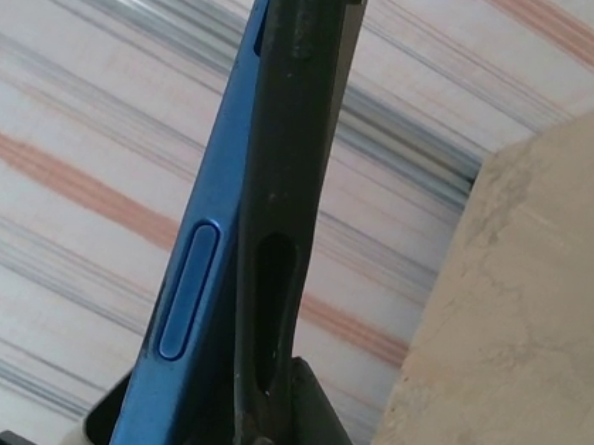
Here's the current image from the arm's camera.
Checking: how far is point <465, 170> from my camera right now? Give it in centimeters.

roughly 76.0 cm

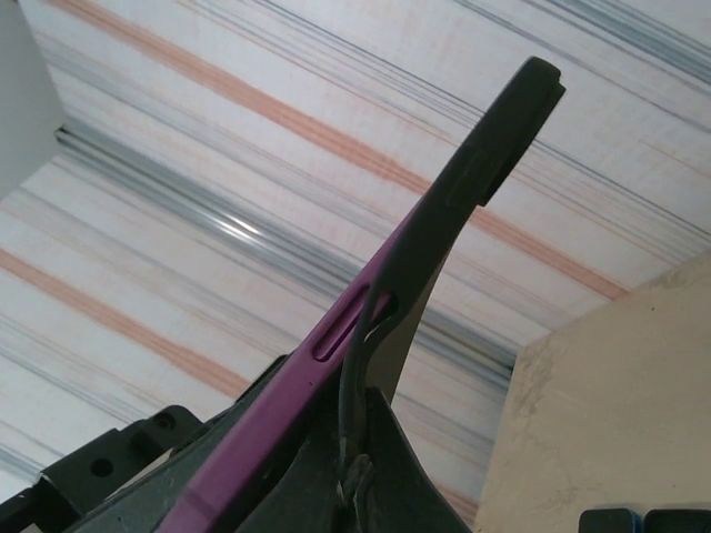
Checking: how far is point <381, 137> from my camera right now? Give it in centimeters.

roughly 54.0 cm

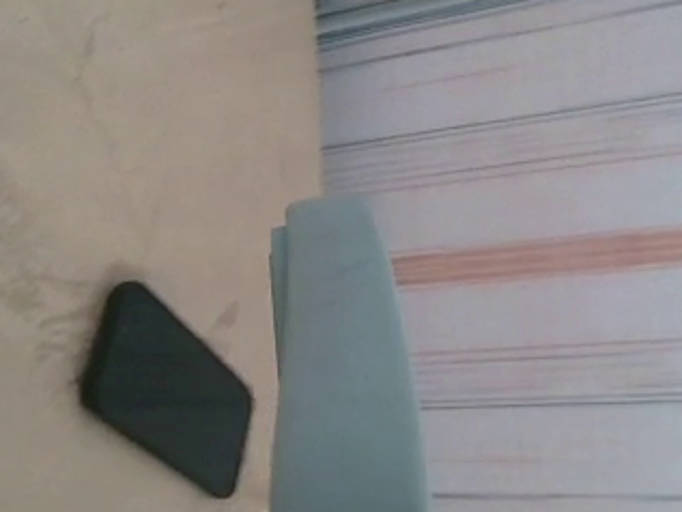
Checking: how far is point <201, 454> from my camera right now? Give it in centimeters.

roughly 47.7 cm

